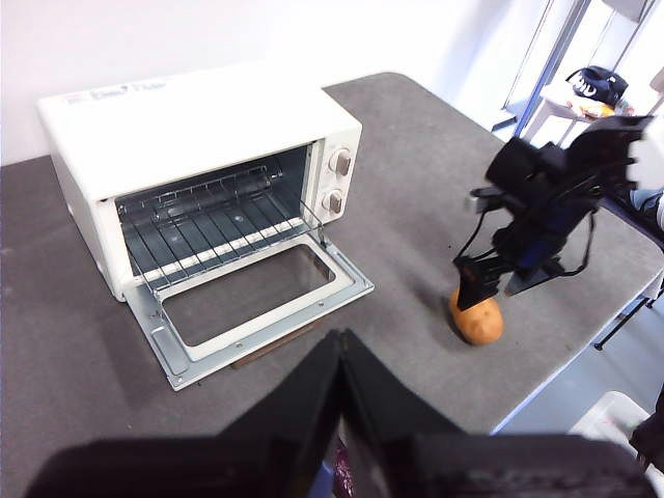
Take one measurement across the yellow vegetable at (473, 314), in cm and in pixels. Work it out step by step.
Actual size ≈ 6.4 cm
Edges: (454, 322), (498, 306)
Apparent size = √((498 - 454)² + (322 - 306)²) = 47 px
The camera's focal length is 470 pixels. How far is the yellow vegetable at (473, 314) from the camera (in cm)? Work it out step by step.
Depth = focal length · actual size / apparent size = 470 · 6.4 / 47 = 64.0 cm
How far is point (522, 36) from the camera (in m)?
1.557
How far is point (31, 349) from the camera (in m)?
0.564
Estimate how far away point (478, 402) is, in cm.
61.4
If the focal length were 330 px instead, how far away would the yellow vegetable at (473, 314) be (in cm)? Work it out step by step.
Depth = focal length · actual size / apparent size = 330 · 6.4 / 47 = 44.9 cm
